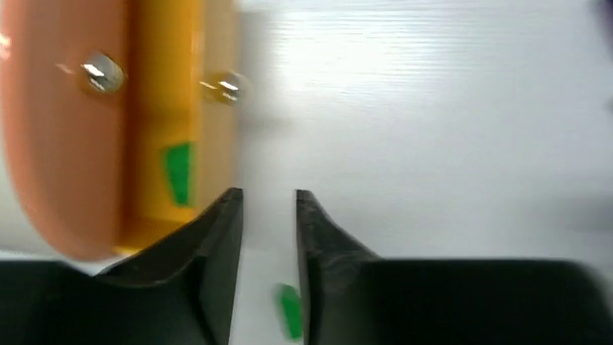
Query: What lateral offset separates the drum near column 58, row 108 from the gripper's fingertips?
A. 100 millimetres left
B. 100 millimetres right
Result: A.
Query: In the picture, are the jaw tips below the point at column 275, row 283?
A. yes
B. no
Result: B.
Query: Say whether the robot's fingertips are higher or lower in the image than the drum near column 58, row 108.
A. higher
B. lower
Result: B.
